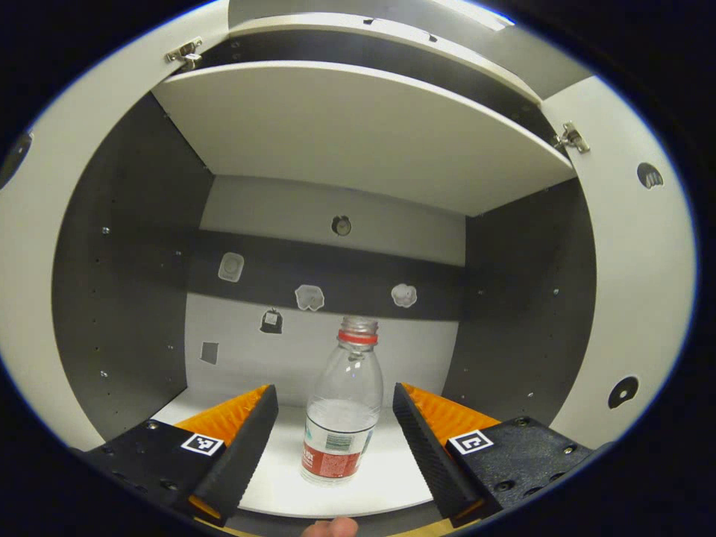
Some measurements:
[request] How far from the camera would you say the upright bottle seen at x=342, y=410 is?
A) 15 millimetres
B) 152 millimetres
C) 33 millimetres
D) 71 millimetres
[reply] B) 152 millimetres
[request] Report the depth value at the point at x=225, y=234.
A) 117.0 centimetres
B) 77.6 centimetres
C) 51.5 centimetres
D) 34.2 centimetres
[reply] D) 34.2 centimetres
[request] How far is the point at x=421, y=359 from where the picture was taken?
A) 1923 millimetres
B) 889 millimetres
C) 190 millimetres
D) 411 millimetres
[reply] D) 411 millimetres
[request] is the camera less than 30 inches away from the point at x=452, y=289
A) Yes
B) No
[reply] A) Yes
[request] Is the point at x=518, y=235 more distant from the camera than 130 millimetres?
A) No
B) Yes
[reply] B) Yes
